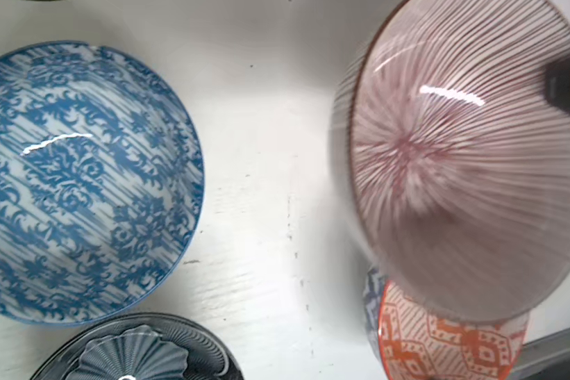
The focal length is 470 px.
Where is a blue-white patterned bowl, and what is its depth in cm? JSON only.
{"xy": [64, 174], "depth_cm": 25.0}
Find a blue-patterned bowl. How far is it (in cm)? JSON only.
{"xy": [142, 376], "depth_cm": 26.4}
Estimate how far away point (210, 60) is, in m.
0.283
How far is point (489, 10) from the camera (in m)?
0.173
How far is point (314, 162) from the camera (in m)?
0.310
